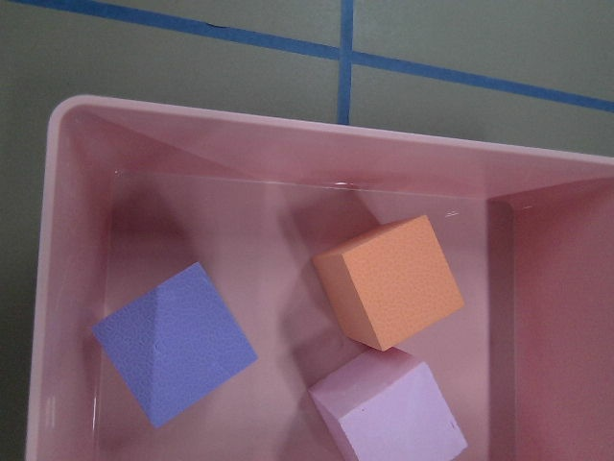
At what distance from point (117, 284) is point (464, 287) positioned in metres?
0.251

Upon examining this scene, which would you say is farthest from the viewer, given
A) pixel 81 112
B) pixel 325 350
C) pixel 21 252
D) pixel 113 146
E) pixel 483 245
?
pixel 483 245

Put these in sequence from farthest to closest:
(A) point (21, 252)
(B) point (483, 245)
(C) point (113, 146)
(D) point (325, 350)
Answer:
(B) point (483, 245) > (D) point (325, 350) > (A) point (21, 252) > (C) point (113, 146)

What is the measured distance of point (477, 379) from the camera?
34.3 centimetres

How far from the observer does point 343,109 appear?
0.333m

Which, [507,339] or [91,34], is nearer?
[91,34]

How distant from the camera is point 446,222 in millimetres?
345

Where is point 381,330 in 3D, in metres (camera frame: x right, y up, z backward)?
(0.043, -0.057, -0.259)

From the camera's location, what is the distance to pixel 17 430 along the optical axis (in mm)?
261

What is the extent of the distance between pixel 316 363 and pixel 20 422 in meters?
0.183

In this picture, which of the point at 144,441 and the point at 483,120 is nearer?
the point at 144,441

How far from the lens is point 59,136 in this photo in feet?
0.612

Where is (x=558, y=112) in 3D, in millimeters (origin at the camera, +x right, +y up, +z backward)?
(220, 104, -388)

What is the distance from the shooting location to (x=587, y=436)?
0.296 meters

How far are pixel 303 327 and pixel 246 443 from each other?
0.273 feet

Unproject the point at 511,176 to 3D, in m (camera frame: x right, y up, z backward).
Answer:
(0.134, 0.037, -0.291)

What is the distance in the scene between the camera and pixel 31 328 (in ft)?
0.878

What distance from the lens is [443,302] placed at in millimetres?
271

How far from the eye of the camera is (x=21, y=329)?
265mm

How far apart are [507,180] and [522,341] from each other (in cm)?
13.7

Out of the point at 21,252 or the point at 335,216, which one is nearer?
the point at 21,252

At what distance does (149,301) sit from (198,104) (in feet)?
0.480

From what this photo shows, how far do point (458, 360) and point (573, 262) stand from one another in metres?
0.109
